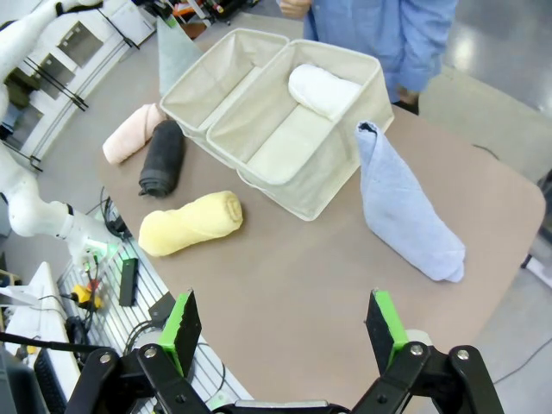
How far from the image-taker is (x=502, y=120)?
1348mm

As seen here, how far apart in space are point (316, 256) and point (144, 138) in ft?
2.037

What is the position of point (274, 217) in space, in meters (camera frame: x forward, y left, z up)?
(0.595, 0.004, -0.008)

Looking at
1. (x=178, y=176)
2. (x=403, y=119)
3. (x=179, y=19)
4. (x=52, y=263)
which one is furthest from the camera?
(x=179, y=19)

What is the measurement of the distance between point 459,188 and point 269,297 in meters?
0.383

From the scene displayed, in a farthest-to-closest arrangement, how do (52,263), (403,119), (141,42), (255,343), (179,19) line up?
(141,42)
(179,19)
(52,263)
(403,119)
(255,343)

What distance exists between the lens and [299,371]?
46.6 centimetres

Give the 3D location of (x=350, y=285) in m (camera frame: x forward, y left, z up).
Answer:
(0.491, -0.120, -0.116)

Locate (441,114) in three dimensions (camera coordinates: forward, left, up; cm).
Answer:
(151.0, -90.8, 54.9)

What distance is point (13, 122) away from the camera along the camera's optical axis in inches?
116.75

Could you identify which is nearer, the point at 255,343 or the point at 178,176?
the point at 255,343

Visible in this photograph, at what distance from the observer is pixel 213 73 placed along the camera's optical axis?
72.7 cm

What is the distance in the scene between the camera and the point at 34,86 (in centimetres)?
291.7

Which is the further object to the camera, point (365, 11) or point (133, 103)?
point (133, 103)

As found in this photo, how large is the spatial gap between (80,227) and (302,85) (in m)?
0.801

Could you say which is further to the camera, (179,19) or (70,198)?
(179,19)

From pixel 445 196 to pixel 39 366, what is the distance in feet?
4.561

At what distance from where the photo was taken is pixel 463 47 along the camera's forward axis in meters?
1.602

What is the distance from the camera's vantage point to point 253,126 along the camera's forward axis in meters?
0.630

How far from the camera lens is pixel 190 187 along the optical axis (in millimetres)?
720

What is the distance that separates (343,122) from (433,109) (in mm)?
1404

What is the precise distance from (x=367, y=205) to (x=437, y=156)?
0.650 ft

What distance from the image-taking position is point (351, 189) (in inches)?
21.82
